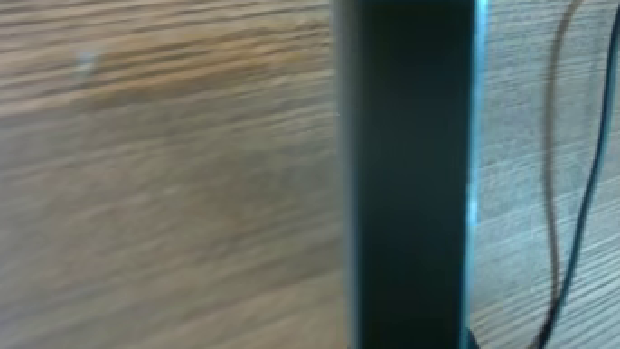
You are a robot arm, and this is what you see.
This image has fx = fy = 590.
Seen from the camera, the spot at (555, 311) lies at a depth of 28cm.
The front-to-back separation from the phone at pixel (413, 129) back to the spot at (53, 51) is 11cm.
Of the spot at (169, 89) and the spot at (512, 319), the one sitting further away is the spot at (512, 319).
